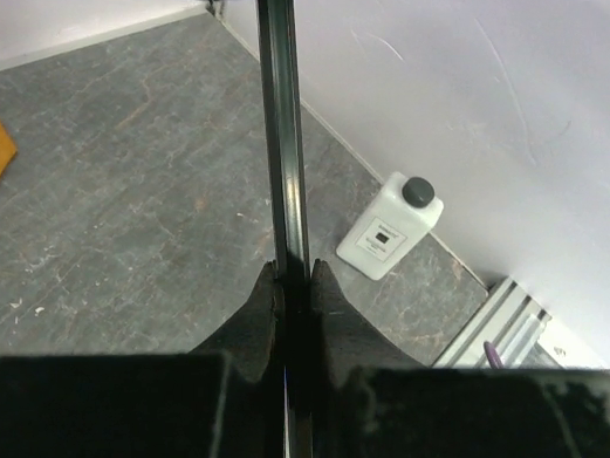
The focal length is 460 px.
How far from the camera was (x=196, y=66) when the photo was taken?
0.758 meters

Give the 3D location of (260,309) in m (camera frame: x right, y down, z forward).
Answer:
(-0.010, 0.018, 0.104)

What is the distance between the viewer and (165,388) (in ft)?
0.109

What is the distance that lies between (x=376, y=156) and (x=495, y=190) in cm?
20.1

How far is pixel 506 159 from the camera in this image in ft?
2.051

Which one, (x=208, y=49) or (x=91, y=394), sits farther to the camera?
(x=208, y=49)

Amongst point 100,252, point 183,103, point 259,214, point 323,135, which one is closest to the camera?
point 100,252

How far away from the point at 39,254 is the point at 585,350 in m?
0.769

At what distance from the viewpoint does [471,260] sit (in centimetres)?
73.1

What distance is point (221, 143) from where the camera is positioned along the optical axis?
2.280 feet

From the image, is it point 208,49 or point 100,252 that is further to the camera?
point 208,49

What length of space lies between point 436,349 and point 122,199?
1.527ft

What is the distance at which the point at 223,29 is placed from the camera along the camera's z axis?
824 mm

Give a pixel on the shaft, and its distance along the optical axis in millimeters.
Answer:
(282, 109), 95 millimeters

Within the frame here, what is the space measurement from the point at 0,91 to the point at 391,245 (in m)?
0.573

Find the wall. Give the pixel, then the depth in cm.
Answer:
[512,74], 56.0 cm

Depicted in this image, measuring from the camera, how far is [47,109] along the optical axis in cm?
63.5

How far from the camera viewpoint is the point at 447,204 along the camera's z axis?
0.733m

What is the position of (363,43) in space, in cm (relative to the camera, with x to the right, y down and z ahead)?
(8.9, -28.2, 68.8)
